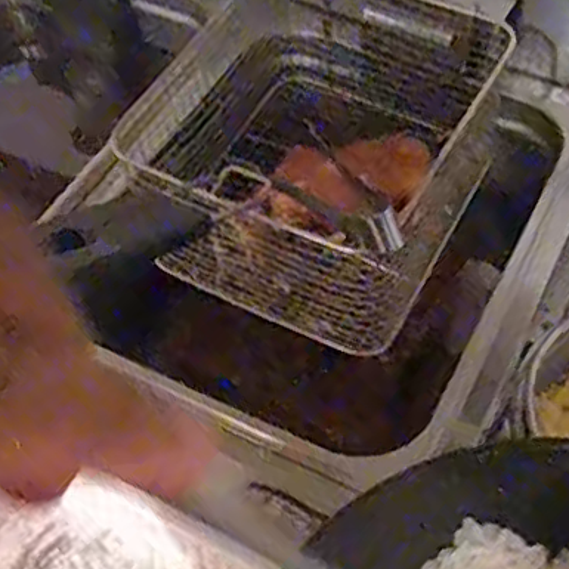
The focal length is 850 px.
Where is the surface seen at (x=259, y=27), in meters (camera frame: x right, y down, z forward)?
(-0.017, -0.182, 0.614)

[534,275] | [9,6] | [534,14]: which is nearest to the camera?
[534,275]

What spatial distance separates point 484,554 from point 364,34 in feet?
1.38

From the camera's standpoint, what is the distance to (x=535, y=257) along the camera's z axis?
0.52 meters

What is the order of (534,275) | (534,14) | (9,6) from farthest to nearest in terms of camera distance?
(9,6), (534,14), (534,275)

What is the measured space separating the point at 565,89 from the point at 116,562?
1.486 ft

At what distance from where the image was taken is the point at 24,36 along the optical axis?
788 millimetres

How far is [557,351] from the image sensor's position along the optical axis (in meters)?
0.60

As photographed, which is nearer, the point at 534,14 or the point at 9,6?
the point at 534,14

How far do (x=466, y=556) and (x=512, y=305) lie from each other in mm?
267

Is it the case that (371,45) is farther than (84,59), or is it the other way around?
(84,59)

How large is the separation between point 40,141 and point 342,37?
0.37 m

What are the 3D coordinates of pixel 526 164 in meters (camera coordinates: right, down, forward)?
(0.174, -0.085, 0.606)

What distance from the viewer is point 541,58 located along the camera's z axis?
0.59 metres

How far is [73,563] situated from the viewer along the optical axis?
22.52 inches

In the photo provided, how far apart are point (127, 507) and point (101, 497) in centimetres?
2.0

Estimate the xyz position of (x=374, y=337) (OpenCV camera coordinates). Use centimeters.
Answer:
(5.5, 3.2, 51.2)

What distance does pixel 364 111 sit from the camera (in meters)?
0.60

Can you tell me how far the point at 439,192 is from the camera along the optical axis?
1.948 feet

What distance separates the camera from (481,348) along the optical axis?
0.48 meters

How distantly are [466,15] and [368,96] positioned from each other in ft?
0.30

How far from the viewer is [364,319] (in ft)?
1.72

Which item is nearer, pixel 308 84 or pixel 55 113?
pixel 308 84
